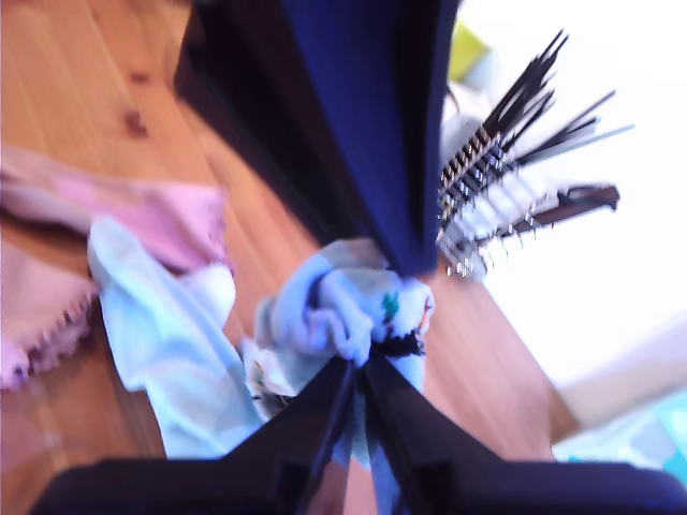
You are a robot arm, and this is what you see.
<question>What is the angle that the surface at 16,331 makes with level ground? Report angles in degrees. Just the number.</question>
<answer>18</answer>
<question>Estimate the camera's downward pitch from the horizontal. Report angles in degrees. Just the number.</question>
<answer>34</answer>
